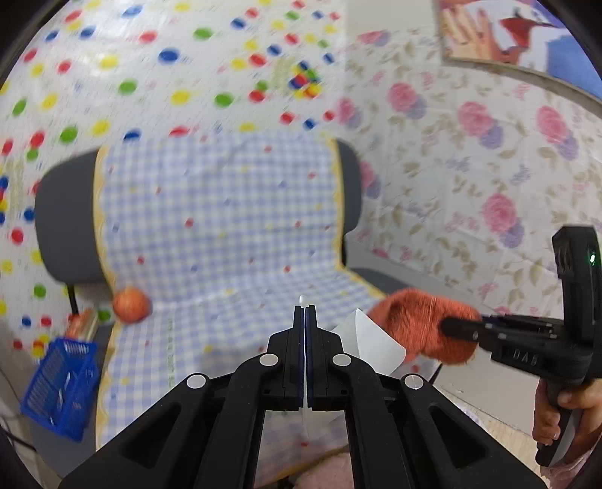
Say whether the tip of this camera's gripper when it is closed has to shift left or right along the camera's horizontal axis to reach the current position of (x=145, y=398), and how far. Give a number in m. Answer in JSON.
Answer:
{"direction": "left", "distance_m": 0.218}

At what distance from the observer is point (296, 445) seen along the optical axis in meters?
0.21

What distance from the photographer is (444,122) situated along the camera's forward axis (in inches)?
20.04

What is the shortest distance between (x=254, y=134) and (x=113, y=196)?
0.34 metres

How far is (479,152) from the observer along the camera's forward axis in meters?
0.46

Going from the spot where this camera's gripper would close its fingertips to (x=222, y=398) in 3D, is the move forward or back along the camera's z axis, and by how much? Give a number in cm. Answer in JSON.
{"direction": "back", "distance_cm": 6.8}

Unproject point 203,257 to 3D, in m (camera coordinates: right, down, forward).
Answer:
(-0.205, 0.002, 0.448)

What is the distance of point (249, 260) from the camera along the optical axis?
511mm

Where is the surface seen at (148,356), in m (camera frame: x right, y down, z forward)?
(-0.253, 0.164, 0.293)

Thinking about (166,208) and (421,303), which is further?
(166,208)

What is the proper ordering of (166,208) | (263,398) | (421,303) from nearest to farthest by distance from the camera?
(263,398), (421,303), (166,208)

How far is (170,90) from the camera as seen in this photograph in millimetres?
395

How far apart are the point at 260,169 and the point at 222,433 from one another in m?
0.50

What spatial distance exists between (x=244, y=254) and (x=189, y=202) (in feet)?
0.54

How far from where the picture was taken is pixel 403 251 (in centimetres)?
75.0

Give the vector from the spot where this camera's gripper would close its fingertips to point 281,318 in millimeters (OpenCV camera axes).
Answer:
(-40, 80, 284)

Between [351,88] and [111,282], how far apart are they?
3.183 feet

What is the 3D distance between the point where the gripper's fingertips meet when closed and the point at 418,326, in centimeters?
12.6

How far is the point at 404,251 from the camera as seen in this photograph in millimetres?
745

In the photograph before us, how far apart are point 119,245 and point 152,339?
0.19 meters

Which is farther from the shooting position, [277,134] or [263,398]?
[277,134]

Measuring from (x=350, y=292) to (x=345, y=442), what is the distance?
32.9 centimetres

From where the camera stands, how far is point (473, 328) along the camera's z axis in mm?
145

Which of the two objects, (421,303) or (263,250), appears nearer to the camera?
(421,303)

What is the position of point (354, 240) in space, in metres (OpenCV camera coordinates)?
(0.204, -0.060, 0.908)

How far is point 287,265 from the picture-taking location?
572 millimetres

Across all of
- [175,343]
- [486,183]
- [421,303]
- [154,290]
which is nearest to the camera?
[421,303]
